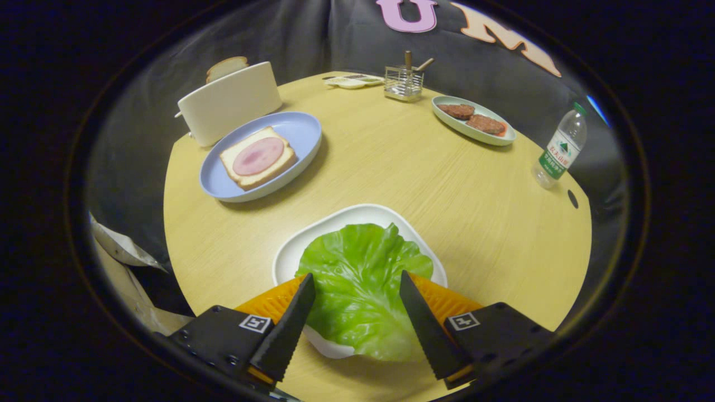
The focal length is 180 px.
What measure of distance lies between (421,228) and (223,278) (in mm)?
229

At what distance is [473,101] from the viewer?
45.0 cm

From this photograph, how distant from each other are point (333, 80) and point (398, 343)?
27.64 inches

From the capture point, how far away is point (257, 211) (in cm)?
19.6

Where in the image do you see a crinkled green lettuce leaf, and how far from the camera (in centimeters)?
(360, 285), 13.5 centimeters

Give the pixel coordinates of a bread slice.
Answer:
(227, 67)

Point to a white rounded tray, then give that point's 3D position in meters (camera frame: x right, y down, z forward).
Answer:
(346, 218), at (-0.016, 0.012, 0.186)

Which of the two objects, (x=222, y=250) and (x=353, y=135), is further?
(x=353, y=135)

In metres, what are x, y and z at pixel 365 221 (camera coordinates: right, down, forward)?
(0.003, 0.016, 0.186)

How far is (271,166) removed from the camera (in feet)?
0.67

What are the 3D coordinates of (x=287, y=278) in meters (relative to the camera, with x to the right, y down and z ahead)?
(-0.070, 0.076, 0.152)

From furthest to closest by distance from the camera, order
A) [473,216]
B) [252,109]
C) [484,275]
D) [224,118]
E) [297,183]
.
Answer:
[252,109], [224,118], [297,183], [473,216], [484,275]

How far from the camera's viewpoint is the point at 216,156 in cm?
22.7

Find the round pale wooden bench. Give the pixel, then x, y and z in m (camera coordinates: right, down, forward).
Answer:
(391, 162), at (0.040, -0.071, 0.239)

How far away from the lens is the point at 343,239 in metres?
0.16

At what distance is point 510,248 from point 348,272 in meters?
0.19

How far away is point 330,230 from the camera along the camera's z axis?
0.589ft

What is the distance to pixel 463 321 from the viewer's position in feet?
0.20

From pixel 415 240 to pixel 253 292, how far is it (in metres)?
0.17

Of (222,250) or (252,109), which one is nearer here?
(222,250)

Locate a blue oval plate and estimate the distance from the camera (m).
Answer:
(301,131), 0.266 m

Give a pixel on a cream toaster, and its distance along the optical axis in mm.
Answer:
(229, 103), 234 mm

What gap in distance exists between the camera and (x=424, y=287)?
0.374 ft
